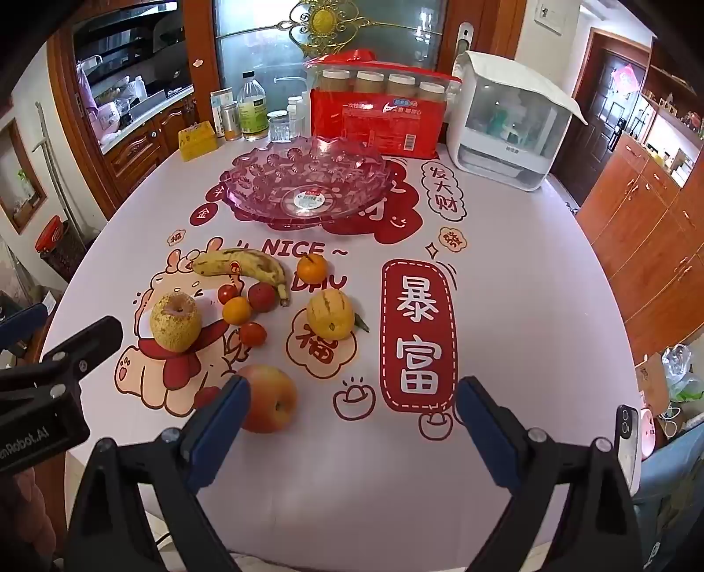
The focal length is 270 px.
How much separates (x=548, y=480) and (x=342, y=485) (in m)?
0.222

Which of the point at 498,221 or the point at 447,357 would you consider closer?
the point at 447,357

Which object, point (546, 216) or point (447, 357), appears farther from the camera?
point (546, 216)

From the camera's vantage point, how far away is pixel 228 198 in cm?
32.3

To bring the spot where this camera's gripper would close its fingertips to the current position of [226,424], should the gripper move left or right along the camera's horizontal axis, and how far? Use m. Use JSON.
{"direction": "left", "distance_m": 0.048}

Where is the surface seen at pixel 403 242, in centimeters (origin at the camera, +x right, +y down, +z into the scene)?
(7.4, -8.9, 38.6)

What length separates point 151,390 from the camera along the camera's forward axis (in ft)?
0.803

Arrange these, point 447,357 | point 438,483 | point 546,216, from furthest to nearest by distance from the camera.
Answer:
point 546,216, point 447,357, point 438,483

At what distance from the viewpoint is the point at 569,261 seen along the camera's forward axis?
0.406m

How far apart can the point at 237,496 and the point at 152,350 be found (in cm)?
20.7

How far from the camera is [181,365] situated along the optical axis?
267mm

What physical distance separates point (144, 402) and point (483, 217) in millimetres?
604

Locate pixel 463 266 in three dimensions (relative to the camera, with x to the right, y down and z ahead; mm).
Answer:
(162, -53, 370)

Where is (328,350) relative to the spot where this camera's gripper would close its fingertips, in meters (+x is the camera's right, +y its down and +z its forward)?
(-0.028, 0.016, 0.163)

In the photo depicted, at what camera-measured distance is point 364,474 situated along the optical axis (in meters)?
0.224

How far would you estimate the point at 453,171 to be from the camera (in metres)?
0.523

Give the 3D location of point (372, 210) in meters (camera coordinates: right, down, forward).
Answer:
(0.033, -0.152, 0.423)

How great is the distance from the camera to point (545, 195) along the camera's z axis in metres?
0.530

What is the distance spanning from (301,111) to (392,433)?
0.649m

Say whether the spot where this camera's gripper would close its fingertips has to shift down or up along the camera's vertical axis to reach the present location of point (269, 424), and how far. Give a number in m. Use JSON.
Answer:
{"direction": "down", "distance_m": 0.070}

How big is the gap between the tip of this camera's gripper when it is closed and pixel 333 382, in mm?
153

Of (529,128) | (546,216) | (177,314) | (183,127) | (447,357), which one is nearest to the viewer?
(177,314)

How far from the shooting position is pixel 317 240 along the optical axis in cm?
37.9

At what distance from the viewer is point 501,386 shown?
0.277m

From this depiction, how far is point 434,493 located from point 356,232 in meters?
0.355

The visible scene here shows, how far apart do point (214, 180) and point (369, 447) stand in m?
0.554

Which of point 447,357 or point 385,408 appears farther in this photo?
point 447,357
